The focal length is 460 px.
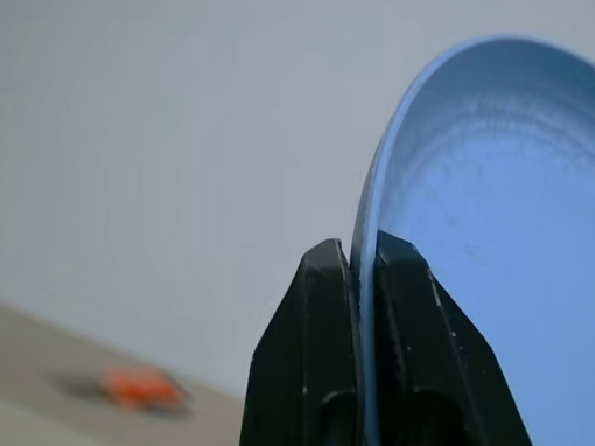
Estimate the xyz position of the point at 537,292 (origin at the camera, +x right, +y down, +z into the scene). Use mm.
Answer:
(75, 22, 143)

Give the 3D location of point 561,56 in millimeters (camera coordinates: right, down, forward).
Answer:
(86, -54, 147)

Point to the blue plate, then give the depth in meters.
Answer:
(520, 248), 0.147 meters

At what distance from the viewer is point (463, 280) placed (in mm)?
129

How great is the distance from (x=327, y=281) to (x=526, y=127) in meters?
0.12

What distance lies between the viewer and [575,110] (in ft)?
0.55

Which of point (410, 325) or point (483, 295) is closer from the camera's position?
point (410, 325)

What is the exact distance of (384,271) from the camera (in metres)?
0.07

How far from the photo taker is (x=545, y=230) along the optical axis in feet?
0.51

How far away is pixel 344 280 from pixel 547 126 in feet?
0.42

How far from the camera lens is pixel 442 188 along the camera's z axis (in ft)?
0.44

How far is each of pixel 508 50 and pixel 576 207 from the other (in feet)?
0.23

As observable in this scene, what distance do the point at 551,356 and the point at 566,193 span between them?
0.210ft

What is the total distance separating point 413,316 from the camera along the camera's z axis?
6.7 cm

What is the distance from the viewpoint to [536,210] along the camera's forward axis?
6.17 inches

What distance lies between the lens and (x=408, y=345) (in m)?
0.06

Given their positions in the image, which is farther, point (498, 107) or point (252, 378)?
point (498, 107)

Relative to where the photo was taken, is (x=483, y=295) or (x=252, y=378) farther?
(x=483, y=295)
